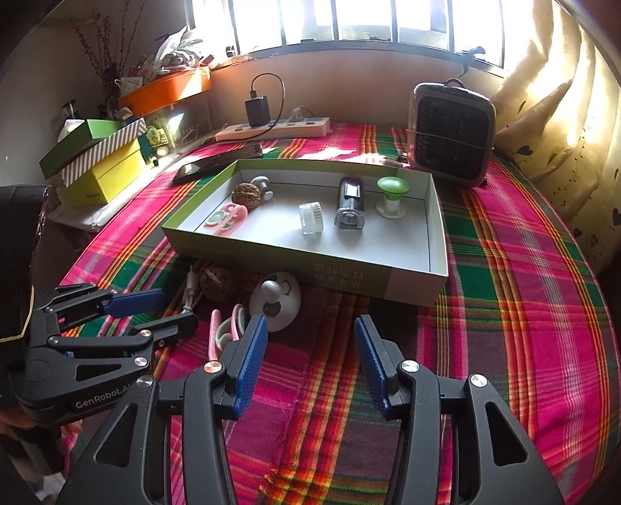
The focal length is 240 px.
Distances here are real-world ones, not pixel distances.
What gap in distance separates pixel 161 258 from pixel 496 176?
514 mm

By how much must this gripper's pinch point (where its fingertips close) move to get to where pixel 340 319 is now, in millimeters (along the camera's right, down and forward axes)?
(21, 4, 31)

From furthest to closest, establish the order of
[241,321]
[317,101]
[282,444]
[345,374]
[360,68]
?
[317,101] → [360,68] → [241,321] → [345,374] → [282,444]

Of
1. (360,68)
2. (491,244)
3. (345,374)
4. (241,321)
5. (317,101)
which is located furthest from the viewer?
(317,101)

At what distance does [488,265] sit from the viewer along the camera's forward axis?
175 mm

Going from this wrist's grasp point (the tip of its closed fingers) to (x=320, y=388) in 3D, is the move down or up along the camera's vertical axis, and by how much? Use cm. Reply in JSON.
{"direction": "down", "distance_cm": 4.0}

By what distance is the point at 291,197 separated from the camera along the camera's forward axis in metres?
0.27

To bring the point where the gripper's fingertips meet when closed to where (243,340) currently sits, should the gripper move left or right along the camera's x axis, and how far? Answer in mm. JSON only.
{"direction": "left", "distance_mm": 29}

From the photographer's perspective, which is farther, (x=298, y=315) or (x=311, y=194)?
(x=311, y=194)

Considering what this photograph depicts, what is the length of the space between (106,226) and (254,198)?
0.948 feet

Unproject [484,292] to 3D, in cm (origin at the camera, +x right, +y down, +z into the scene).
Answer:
(14.5, 2.6, 15.7)

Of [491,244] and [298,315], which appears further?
[491,244]

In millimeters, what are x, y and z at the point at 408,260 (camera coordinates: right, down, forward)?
(83, 0, 188)

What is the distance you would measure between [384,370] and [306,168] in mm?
244

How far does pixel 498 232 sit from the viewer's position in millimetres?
204

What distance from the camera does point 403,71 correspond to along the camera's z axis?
1.278 feet

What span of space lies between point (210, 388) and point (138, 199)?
41.7cm

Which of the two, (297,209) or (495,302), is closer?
(495,302)

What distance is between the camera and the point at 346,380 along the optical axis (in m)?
0.13

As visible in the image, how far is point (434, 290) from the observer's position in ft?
0.46

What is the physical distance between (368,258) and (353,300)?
42mm

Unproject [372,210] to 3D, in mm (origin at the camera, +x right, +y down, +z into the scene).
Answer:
(66, -52, 237)

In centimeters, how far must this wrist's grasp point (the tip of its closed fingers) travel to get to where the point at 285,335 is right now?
3.4

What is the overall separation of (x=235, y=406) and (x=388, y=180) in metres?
0.22

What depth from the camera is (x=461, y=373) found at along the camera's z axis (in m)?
0.12

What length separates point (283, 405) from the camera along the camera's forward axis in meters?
0.12

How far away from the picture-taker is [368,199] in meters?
0.25
